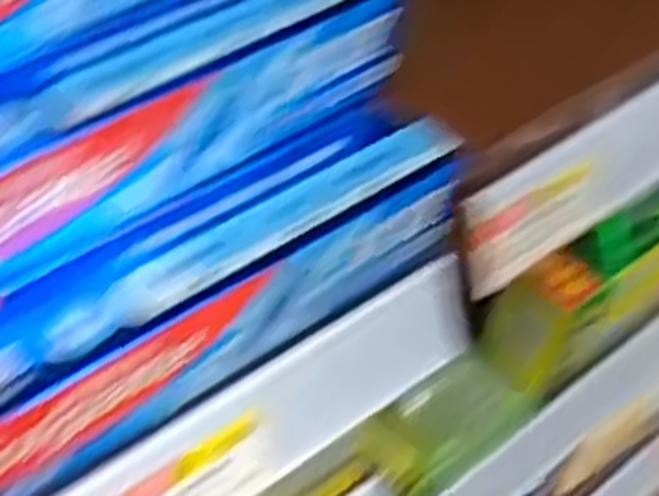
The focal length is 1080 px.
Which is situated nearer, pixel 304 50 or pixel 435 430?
pixel 304 50

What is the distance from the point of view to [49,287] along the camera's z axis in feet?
1.023

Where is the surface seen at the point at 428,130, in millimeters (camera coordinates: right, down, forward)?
(34, -40, 370)

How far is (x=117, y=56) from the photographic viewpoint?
318mm

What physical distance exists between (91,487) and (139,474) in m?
0.018

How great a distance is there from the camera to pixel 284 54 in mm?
349

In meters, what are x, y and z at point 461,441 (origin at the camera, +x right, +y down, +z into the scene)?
(0.071, 0.104, 0.608)

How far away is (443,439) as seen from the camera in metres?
0.604

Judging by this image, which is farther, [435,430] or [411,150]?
[435,430]

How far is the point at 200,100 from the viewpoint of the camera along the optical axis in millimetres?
335

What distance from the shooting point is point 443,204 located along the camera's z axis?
389mm

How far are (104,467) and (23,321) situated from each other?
55mm

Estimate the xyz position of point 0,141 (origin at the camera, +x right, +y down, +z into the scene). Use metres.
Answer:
(-0.090, -0.029, 0.289)

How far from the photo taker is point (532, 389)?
640 mm

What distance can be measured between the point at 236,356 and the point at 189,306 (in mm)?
37

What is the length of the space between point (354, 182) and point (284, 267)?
1.45 inches

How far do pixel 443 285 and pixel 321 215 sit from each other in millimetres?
74

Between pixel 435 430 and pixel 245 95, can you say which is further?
pixel 435 430

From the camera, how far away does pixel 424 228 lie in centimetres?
38.8

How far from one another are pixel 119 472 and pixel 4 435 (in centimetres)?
5.2

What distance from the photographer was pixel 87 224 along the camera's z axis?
316mm
